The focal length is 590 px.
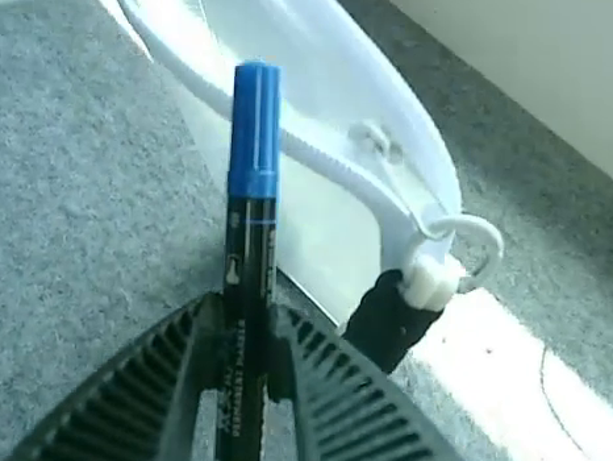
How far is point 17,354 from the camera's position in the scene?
0.898ft

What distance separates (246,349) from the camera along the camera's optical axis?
123 mm

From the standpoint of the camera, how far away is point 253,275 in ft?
0.402

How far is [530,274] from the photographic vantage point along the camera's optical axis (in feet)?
1.296

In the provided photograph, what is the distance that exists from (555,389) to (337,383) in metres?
0.289

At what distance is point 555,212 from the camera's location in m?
0.436

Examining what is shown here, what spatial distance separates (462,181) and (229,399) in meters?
0.338

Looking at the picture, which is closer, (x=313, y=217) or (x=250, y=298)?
(x=250, y=298)

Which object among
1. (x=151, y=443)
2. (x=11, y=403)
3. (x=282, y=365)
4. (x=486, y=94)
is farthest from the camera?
(x=486, y=94)

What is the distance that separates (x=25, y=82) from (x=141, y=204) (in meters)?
0.118

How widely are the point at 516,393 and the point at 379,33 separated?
12.26 inches

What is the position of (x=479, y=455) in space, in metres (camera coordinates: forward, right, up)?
(0.311, 0.087, -0.113)

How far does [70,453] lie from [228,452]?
48 millimetres

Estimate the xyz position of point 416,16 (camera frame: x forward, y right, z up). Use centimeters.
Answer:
(52.0, 9.7, 18.9)

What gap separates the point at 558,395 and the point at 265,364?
0.908 feet

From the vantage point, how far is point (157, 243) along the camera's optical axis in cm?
32.7

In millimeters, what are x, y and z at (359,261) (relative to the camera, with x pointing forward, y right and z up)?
(358, 32, -18)

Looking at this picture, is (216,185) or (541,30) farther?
(541,30)

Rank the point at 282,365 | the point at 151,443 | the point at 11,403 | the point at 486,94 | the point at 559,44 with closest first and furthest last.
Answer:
the point at 151,443
the point at 282,365
the point at 11,403
the point at 559,44
the point at 486,94

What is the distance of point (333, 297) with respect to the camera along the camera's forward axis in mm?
338

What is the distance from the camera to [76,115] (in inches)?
14.28

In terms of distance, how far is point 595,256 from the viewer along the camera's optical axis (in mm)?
422

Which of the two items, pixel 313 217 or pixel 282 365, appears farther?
pixel 313 217
